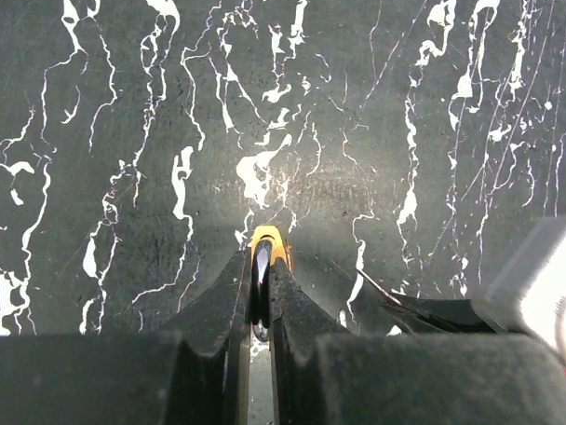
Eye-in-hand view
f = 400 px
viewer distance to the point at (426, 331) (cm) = 23.1
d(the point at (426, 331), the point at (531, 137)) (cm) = 21.7
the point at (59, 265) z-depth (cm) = 27.2
